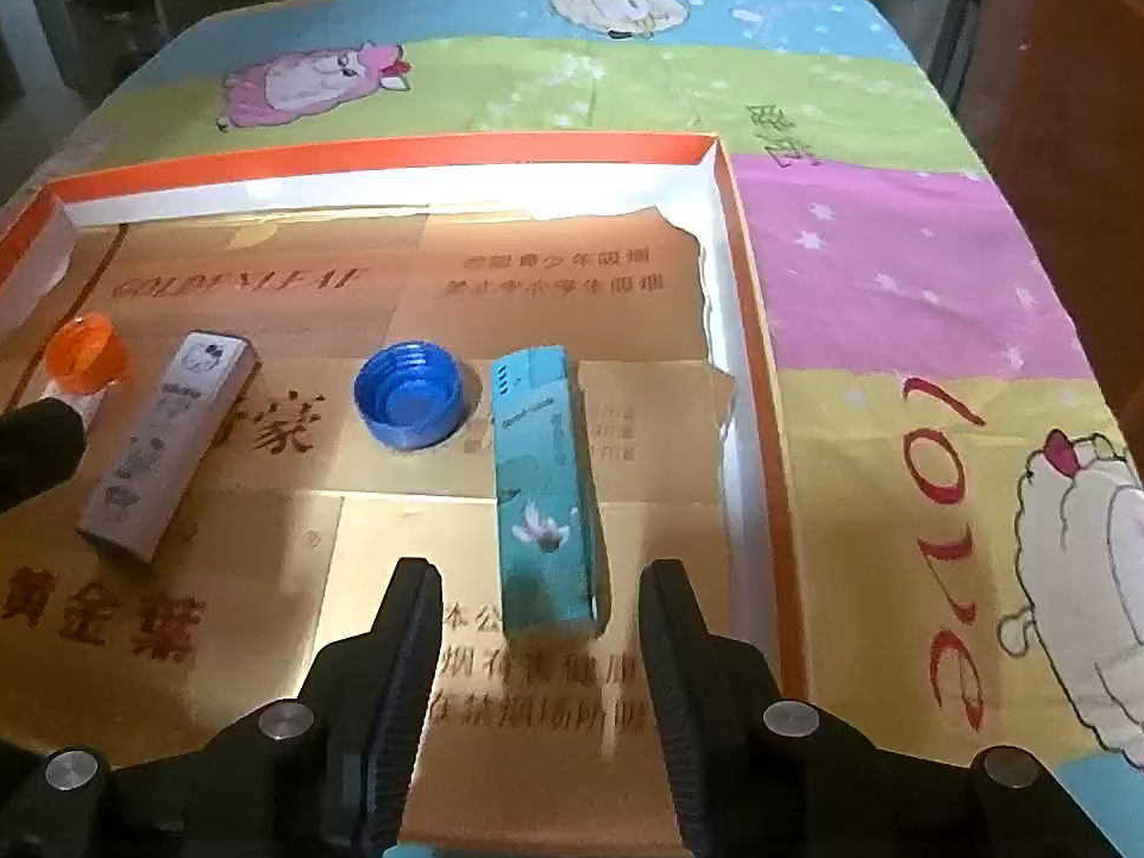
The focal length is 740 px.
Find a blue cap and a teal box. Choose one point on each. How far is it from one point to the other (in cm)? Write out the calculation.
Blue cap: pixel (408, 396), depth ≈ 21.0 cm
Teal box: pixel (542, 480), depth ≈ 18.1 cm
Difference in the image plane ≈ 4.4 cm
Depth difference = 21.0 - 18.1 = 2.9 cm
Distance = √(difference in the image plane² + depth difference²) = √(4.4² + 2.9²) = 5.3 cm
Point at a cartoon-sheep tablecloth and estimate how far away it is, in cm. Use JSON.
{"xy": [893, 289], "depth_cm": 24.5}
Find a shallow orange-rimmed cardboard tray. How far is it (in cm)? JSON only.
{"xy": [382, 164], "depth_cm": 26.8}
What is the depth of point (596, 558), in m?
0.177
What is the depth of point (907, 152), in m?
0.308
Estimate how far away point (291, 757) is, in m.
0.070
